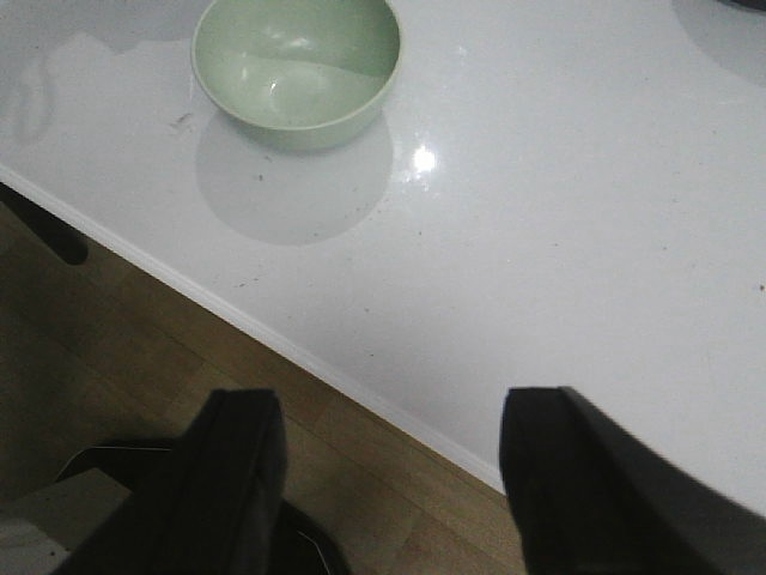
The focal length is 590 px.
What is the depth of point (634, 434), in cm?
34.2
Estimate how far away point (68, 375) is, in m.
1.148
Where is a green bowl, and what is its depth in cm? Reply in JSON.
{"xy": [299, 68], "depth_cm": 44.2}
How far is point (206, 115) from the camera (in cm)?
42.5
